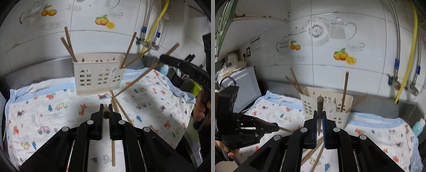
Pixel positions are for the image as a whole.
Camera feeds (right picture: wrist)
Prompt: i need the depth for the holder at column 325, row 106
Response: Roughly 28.3 cm.

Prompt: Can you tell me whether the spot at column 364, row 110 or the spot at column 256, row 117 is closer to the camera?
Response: The spot at column 256, row 117.

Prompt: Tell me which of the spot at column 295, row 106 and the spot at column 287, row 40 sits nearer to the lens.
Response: The spot at column 287, row 40.

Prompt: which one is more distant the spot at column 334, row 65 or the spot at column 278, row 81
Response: The spot at column 278, row 81.

